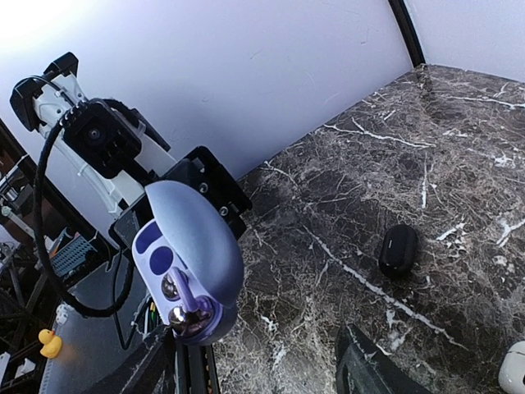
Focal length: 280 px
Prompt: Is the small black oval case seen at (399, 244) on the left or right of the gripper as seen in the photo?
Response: My answer: right.

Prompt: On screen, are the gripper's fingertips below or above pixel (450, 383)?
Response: The gripper's fingertips appear above pixel (450, 383) in the frame.

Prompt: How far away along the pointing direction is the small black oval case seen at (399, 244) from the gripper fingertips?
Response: 16.0 cm ahead.

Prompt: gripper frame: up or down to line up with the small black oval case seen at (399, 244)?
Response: You'd move down.

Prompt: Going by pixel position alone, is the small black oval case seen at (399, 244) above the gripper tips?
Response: Yes.

